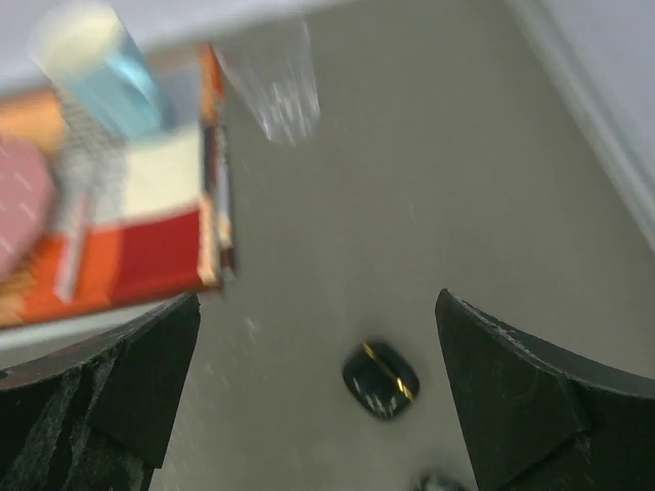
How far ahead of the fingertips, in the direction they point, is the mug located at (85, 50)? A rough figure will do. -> ~275 mm.
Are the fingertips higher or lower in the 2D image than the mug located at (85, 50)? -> Lower.
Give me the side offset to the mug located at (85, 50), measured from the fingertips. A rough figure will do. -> Left: 207 mm.
